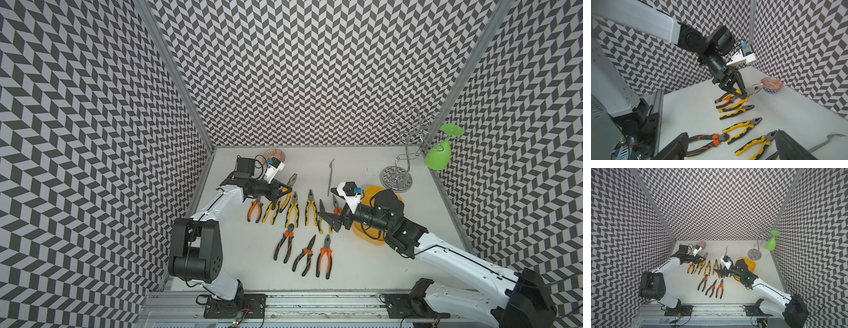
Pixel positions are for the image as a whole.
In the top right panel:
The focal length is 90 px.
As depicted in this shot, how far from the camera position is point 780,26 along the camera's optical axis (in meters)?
0.50

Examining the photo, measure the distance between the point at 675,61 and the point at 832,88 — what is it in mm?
814

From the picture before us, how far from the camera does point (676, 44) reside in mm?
234

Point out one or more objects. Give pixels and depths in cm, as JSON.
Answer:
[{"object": "orange patterned bowl", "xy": [771, 84], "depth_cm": 55.6}]

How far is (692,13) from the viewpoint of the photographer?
49.3 centimetres

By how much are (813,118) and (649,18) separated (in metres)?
0.65

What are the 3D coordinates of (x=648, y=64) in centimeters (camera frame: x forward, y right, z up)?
(51.5, -44.9, 10.7)

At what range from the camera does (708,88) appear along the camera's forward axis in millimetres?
582

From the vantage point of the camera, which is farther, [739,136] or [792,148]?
[739,136]

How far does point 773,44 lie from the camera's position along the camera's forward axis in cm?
57.3

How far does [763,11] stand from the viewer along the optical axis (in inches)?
22.30

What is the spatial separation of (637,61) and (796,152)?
701 millimetres

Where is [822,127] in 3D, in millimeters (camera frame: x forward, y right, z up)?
(358, 385, -162)

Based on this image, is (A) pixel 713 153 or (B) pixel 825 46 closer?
(A) pixel 713 153

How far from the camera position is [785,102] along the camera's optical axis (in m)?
0.47

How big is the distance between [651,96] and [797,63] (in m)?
0.86

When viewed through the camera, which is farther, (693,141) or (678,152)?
(693,141)

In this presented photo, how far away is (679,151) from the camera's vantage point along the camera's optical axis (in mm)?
78
